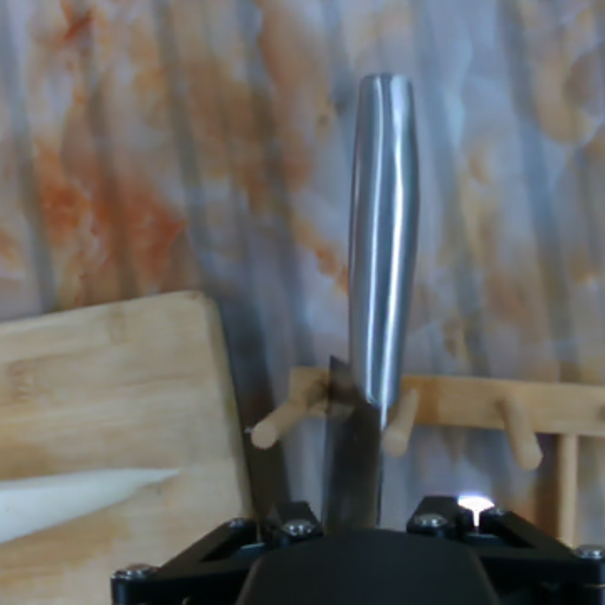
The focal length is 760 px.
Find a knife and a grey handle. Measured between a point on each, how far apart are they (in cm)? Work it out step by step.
Knife: at (362, 380), depth ~ 26.9 cm
Grey handle: at (385, 148), depth ~ 26.2 cm
Offset across the image ~ 8.1 cm
Depth offset = 26.9 - 26.2 = 0.7 cm
Total distance = sqrt(offset across the image**2 + depth offset**2) = sqrt(8.1**2 + 0.7**2) = 8.1 cm
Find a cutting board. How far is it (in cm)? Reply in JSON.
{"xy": [86, 389], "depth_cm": 35.4}
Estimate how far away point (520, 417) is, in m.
0.295
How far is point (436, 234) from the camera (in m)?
0.351
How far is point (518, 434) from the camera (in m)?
0.265
